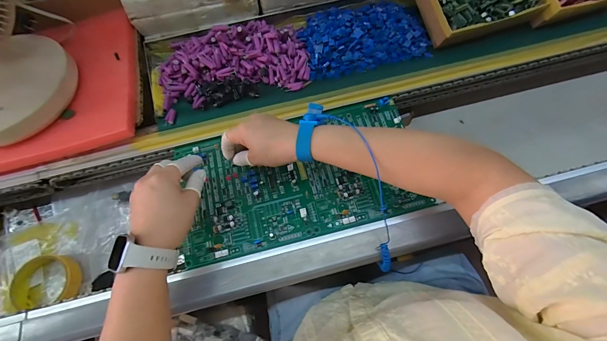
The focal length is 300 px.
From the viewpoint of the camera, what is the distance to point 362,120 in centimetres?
47.1

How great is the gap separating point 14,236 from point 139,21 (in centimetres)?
43.1

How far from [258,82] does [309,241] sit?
274mm

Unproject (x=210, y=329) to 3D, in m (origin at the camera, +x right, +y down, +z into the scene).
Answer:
(-0.166, 0.282, 0.525)

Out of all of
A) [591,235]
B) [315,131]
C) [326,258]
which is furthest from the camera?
[326,258]

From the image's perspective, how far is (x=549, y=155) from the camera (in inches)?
22.21

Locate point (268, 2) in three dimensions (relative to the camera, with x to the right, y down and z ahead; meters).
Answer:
(-0.064, -0.312, 0.550)

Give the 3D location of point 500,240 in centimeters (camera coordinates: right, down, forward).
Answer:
(17.9, 6.4, 27.0)

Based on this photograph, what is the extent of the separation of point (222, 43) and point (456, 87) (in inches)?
15.51

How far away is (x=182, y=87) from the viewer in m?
0.485

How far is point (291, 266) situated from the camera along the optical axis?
0.386 m

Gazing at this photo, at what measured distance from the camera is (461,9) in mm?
468

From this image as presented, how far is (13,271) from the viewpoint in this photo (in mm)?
482

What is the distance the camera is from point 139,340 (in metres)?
0.298

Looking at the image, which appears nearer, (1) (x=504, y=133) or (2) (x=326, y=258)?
(2) (x=326, y=258)

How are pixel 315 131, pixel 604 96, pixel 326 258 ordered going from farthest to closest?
pixel 604 96 > pixel 326 258 > pixel 315 131

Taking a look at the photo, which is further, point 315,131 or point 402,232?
point 402,232

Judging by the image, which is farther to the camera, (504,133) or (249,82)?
(504,133)

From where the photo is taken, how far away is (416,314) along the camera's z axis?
0.295 metres

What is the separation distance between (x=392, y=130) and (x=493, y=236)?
0.504 feet

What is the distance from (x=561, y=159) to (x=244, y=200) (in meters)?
0.585

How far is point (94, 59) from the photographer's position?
0.484m

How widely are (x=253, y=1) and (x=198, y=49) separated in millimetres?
152
